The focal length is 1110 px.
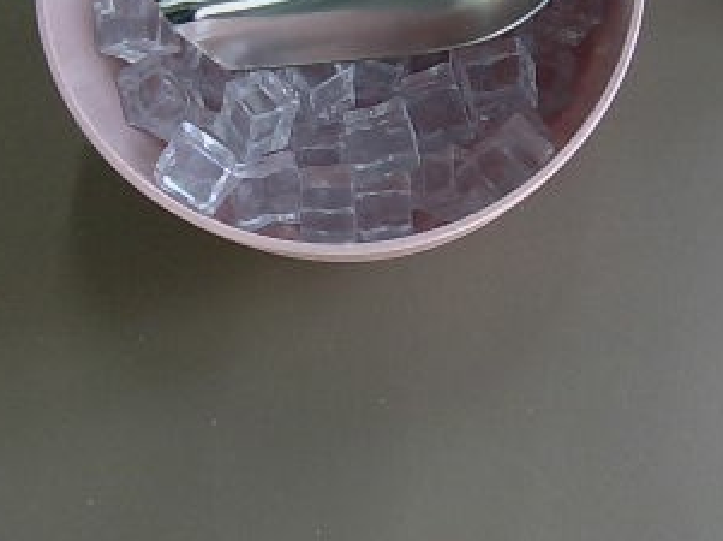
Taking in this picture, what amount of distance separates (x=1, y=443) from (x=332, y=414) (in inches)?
4.97

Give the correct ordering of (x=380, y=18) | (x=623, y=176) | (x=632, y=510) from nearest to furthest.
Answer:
(x=380, y=18)
(x=632, y=510)
(x=623, y=176)

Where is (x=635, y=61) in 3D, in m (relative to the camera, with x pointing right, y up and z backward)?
(0.112, 0.086, -0.453)

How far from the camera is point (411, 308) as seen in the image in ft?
1.420

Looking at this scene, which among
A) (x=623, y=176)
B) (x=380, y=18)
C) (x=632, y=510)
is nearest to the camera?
(x=380, y=18)

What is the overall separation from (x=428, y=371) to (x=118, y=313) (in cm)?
12.3

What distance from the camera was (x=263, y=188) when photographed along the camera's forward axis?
38.9 centimetres

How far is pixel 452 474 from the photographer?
1.364ft

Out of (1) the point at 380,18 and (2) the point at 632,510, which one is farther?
(2) the point at 632,510

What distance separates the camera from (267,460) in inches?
16.60

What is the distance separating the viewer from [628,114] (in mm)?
447

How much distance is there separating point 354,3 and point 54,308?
0.172 m

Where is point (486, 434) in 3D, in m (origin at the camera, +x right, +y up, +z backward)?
(0.048, -0.062, -0.419)

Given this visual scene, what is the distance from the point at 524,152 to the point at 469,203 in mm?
25

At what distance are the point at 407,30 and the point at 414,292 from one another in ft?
0.357

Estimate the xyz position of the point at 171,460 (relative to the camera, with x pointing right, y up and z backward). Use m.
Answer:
(-0.072, -0.072, -0.424)

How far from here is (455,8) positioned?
1.192 feet

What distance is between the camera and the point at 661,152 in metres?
0.442

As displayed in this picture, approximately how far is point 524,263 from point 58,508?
0.201 meters

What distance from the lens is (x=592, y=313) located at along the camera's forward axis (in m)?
0.428

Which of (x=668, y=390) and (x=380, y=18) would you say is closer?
(x=380, y=18)

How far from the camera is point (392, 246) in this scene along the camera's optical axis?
343 millimetres

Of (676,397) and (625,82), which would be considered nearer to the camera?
(676,397)
